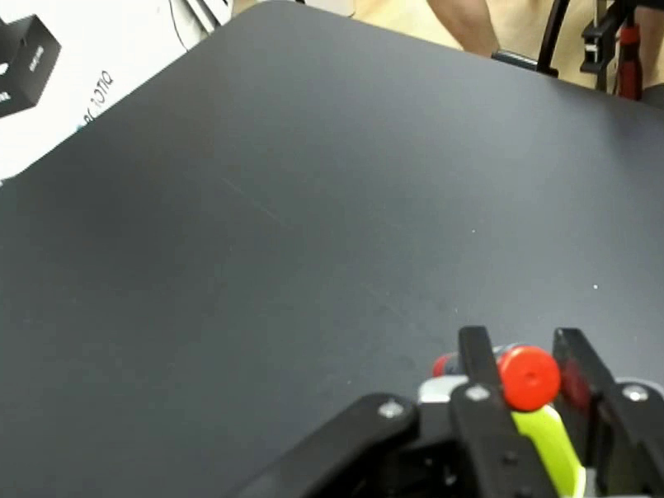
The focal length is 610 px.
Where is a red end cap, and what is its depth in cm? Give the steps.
Pixel: (528, 365)
Endpoints: (523, 345), (537, 409)
Apparent span = √((537 - 523)² + (409 - 345)²) = 66 px
Physical span ≈ 1.6 cm
Depth = focal length × physical span / apparent span = 610 × 1.6 / 66 = 14.8 cm
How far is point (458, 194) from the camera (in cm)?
57.3
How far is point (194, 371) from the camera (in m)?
0.524
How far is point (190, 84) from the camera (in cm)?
80.4
